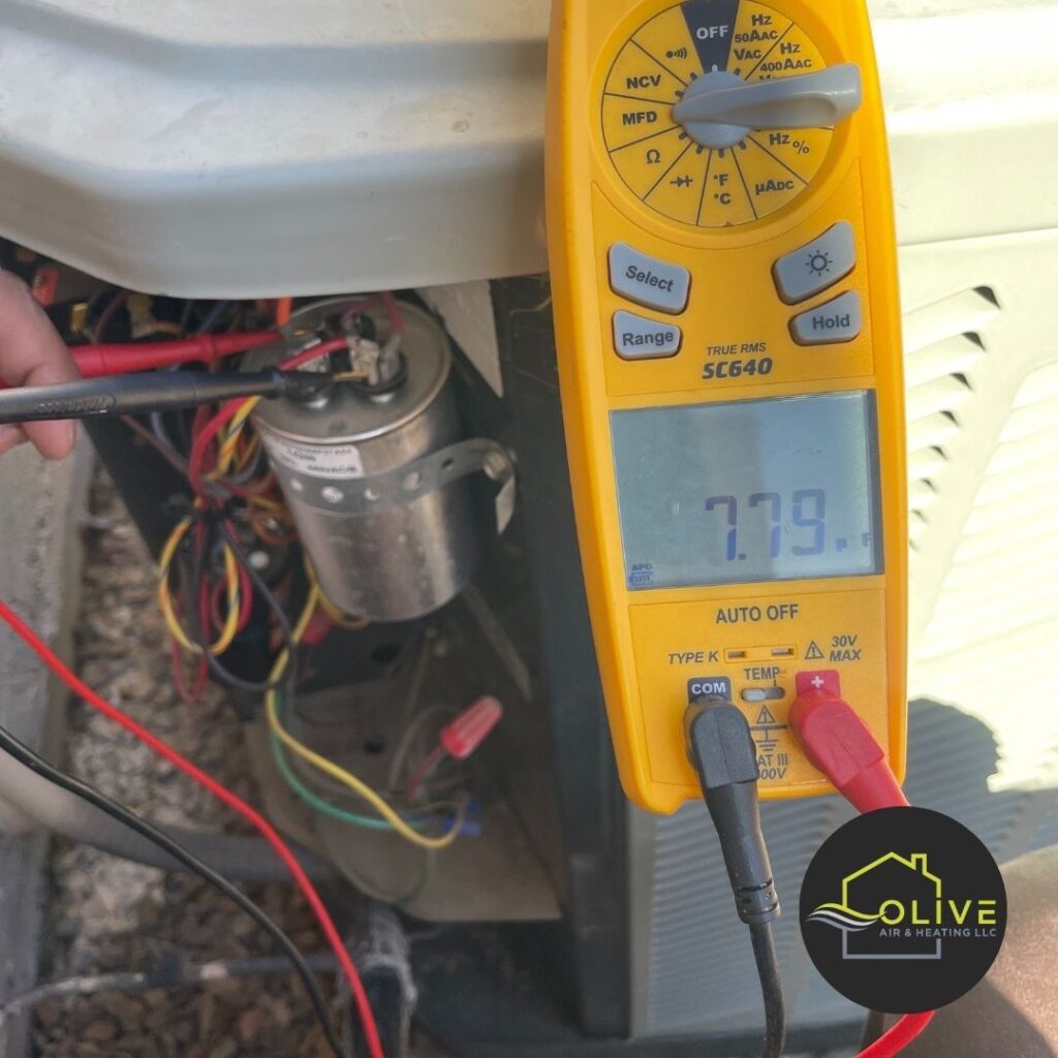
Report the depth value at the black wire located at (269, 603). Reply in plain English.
The depth of the black wire located at (269, 603) is 0.583 m.
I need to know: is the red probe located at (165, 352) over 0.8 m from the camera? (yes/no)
no
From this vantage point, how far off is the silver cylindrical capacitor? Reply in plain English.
The camera depth at the silver cylindrical capacitor is 0.443 m.
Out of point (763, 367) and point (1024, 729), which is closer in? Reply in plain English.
When point (763, 367) and point (1024, 729) are compared by distance to the camera, the closer is point (763, 367).
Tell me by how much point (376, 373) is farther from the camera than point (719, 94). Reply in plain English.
The distance from the camera to point (376, 373) exceeds that to point (719, 94) by 0.081 m.
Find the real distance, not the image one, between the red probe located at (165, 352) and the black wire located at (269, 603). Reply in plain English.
The distance of the red probe located at (165, 352) from the black wire located at (269, 603) is about 0.178 m.
